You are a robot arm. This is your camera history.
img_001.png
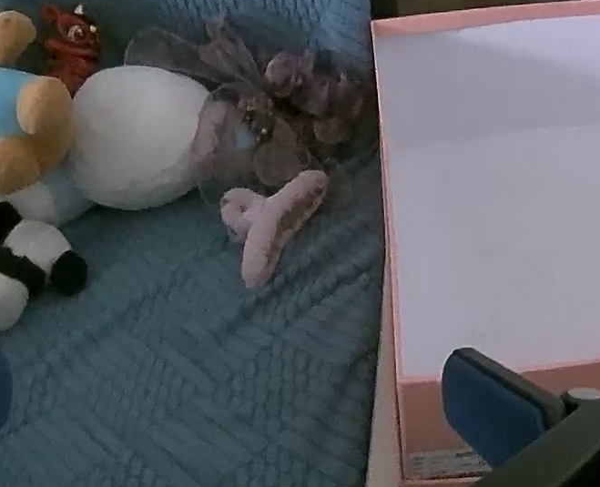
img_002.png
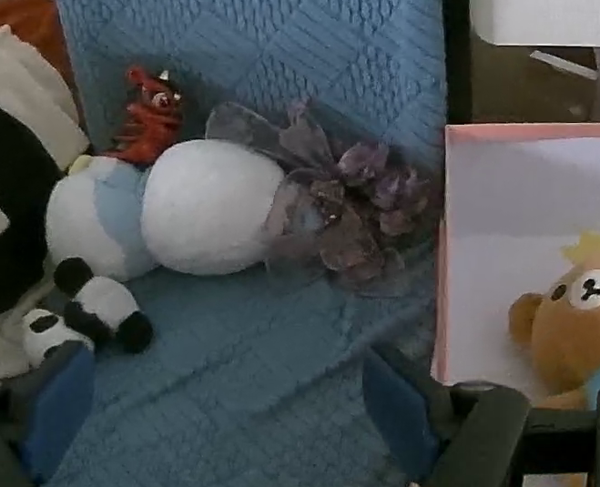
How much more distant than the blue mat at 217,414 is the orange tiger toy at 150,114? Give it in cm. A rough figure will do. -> 11 cm
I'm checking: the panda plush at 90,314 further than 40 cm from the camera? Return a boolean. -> true
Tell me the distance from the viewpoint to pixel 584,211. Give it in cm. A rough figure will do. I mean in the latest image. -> 54 cm
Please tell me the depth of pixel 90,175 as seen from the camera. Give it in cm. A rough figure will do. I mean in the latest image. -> 55 cm
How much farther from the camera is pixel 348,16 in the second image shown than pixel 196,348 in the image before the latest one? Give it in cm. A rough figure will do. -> 9 cm
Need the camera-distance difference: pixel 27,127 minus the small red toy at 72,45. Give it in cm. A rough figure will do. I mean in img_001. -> -9 cm
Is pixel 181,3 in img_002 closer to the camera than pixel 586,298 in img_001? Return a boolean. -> false
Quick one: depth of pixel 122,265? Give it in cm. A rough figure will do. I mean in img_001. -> 47 cm
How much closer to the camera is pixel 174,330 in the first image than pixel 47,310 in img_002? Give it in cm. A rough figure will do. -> 11 cm
